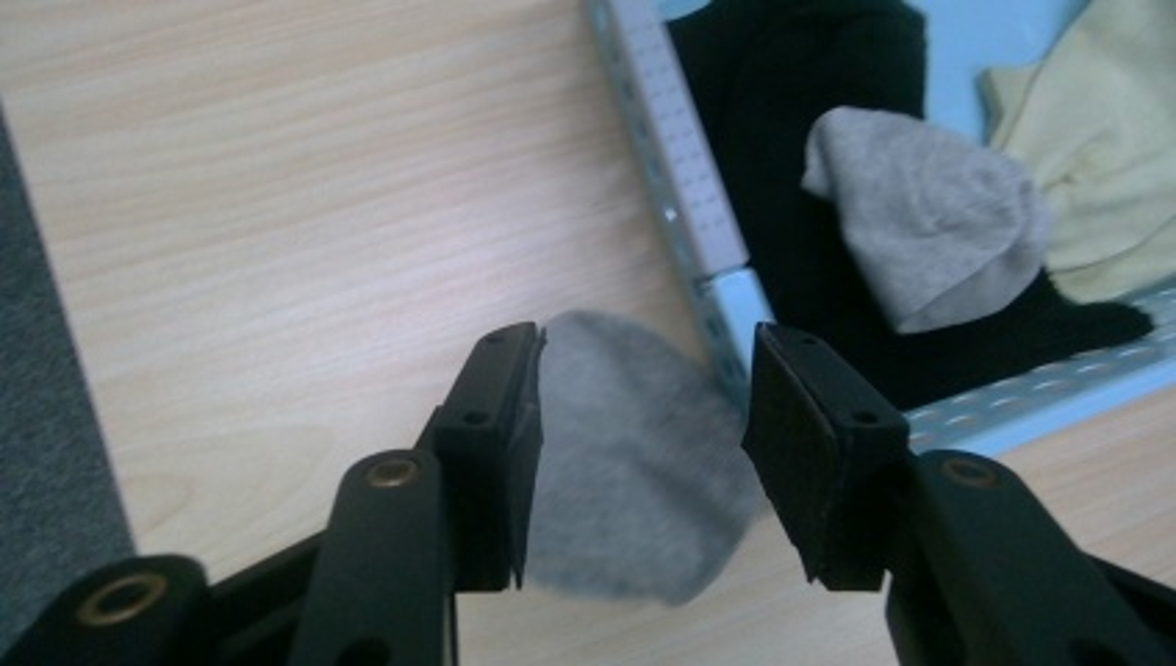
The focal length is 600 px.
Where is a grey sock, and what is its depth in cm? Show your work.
Position in the image: (647, 484)
Endpoints: (639, 595), (658, 340)
Size in pixels = sqrt((658 - 639)^2 + (595 - 340)^2) = 256 px
Actual size ≈ 9.4 cm
Distance from the camera = focal length * actual size / size in pixels = 600 * 9.4 / 256 = 22.0 cm
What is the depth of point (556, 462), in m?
0.22
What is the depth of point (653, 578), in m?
0.22
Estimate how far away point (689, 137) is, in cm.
15.1
